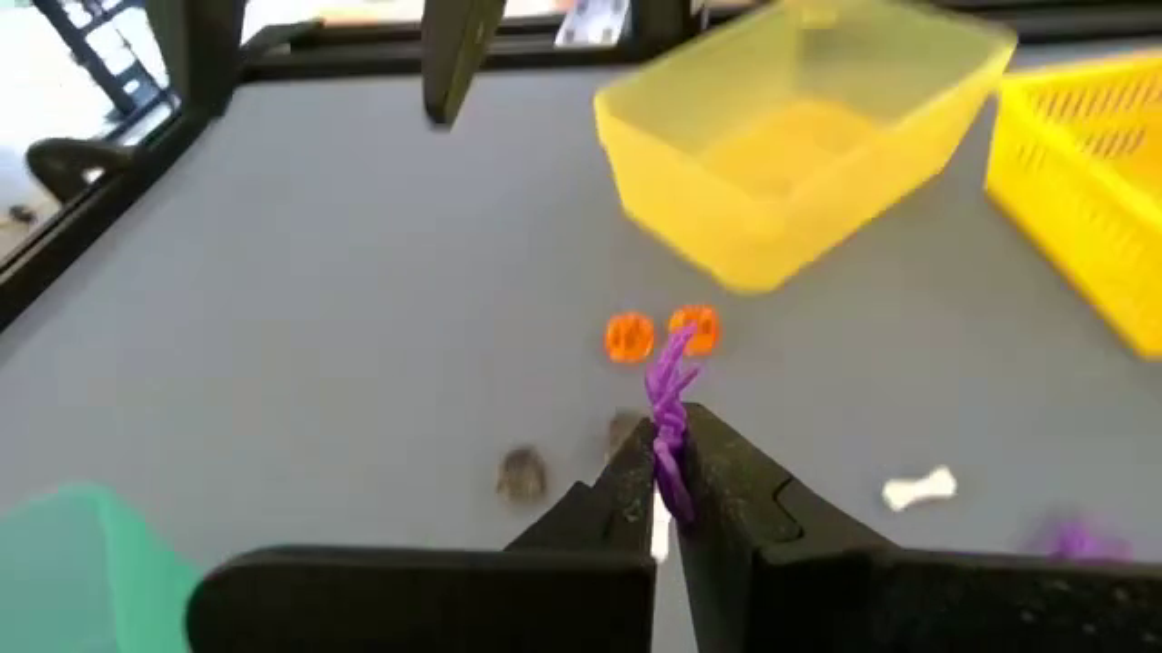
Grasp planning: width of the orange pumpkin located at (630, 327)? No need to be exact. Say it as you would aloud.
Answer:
twenty-two millimetres
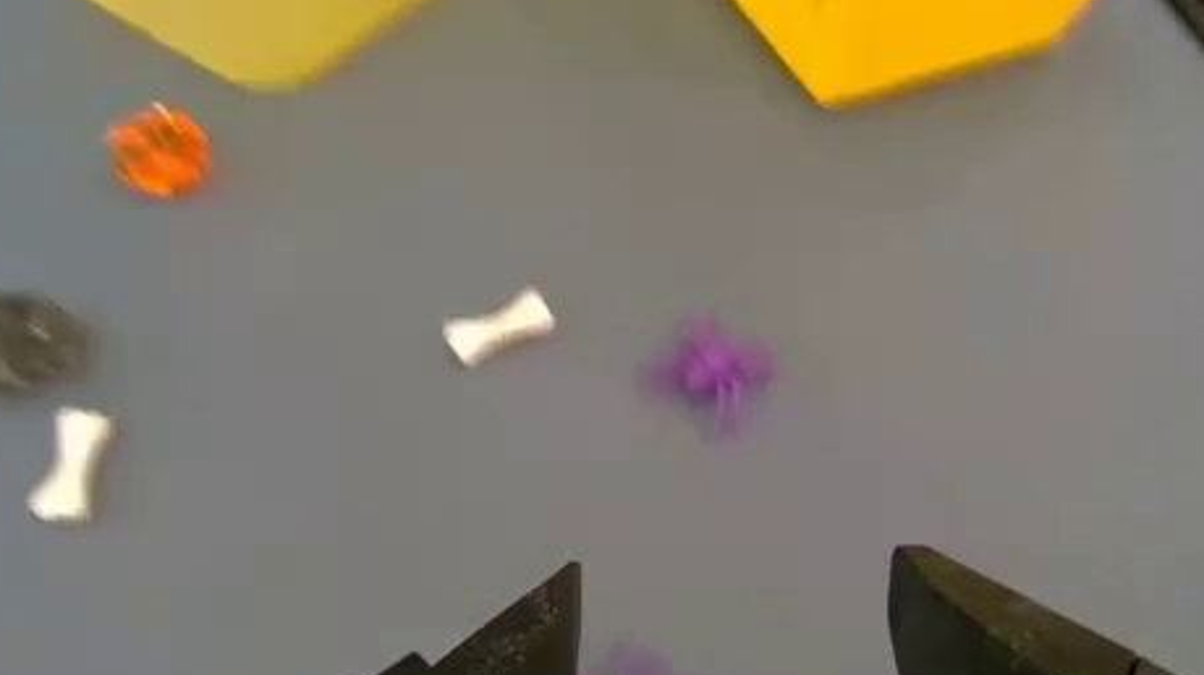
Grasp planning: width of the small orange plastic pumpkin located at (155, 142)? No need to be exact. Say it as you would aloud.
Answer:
twenty-four millimetres
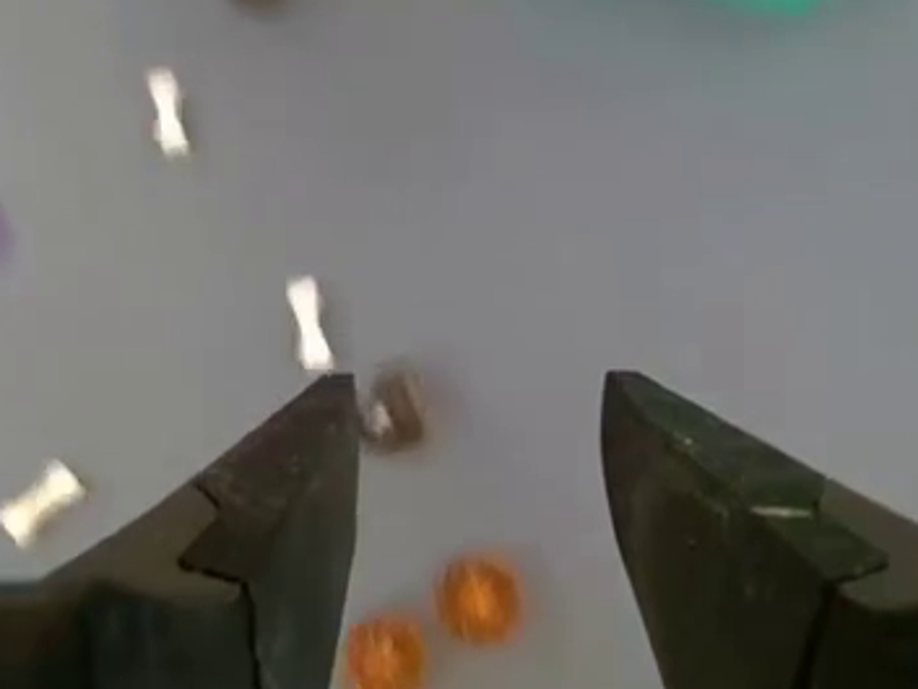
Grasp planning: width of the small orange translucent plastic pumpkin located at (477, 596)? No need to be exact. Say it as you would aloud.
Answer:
twenty-two millimetres
